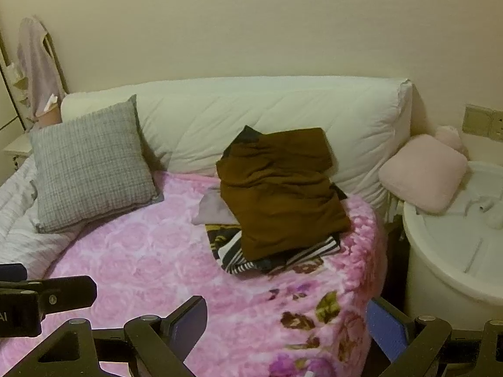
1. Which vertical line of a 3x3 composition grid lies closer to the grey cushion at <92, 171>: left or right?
left
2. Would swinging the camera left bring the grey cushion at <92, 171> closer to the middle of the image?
yes
